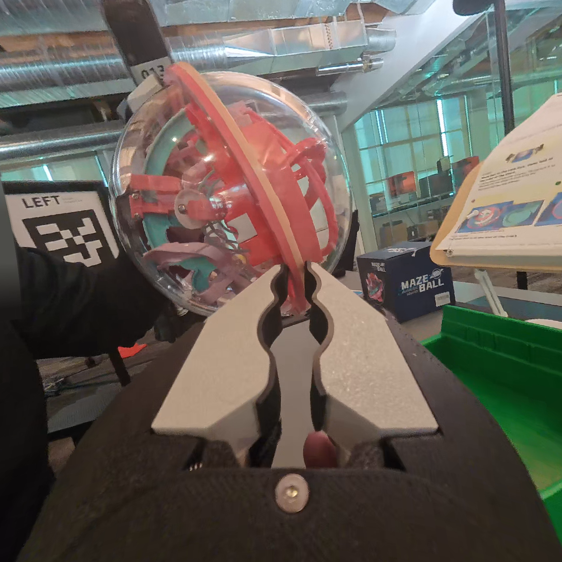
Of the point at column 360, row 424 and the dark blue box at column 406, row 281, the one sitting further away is the dark blue box at column 406, row 281.
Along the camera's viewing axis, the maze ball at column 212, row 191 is 14.4cm out.
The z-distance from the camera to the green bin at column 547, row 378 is 32.0cm.
